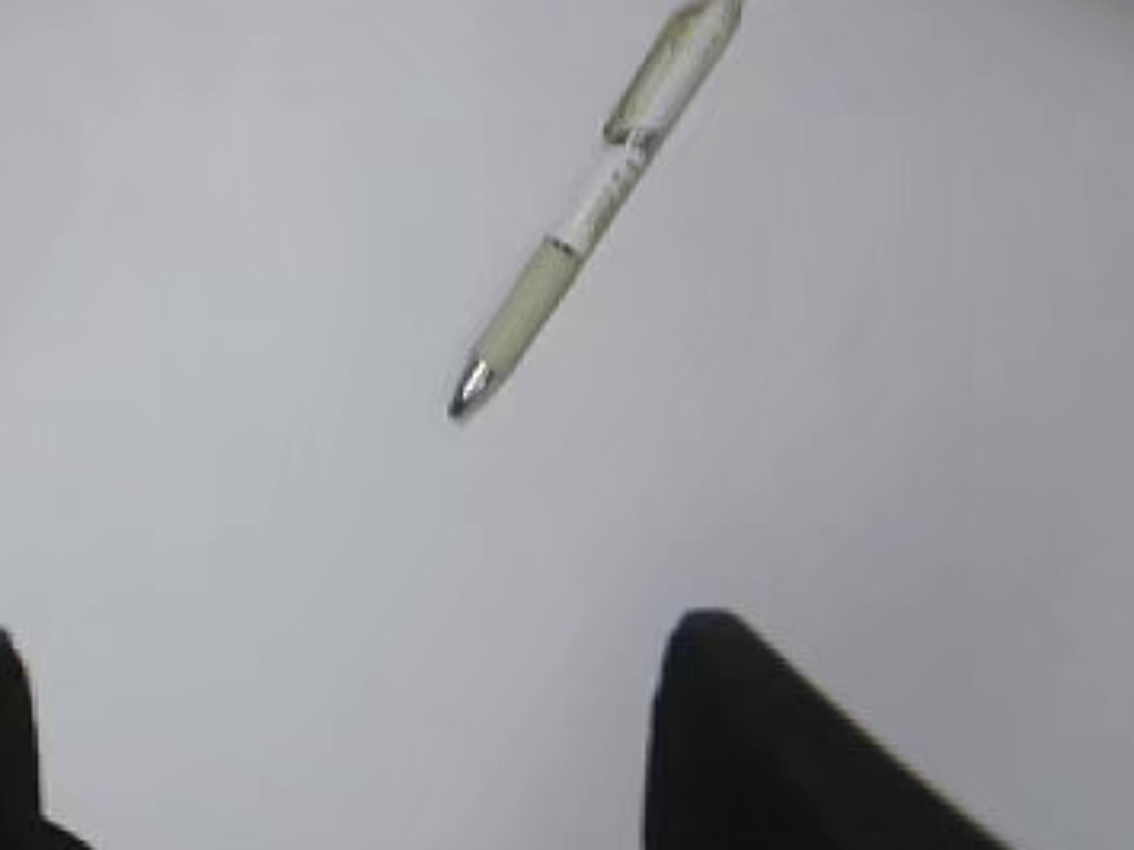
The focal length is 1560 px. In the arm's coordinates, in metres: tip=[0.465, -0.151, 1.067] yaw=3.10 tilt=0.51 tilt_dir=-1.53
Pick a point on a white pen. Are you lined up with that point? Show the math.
White pen: pixel (608, 183)
Where the gripper would land: (379, 602)
Error right in the image ≈ 0.061 m
Error up in the image ≈ 0.109 m
Image right, in the arm's axes = (cos(yaw), sin(yaw)) = (cos(3.10), sin(3.10)) = (-0.999, 0.042)
Image up, in the arm's axes = (-sin(yaw), cos(yaw)) = (-0.042, -0.999)
Move = error right × image right + error up × image up = 0.061 × (-0.999, 0.042) + 0.109 × (-0.042, -0.999) = (-0.066, -0.106) m
New position = tip + move = (0.465, -0.151) + (-0.066, -0.106) = (0.399, -0.257) m
Distance to move = √((-0.066)² + (-0.106)²) = 0.125 m
Lined up (within 0.02 m)? 0.125 ≥ 0.02, so no
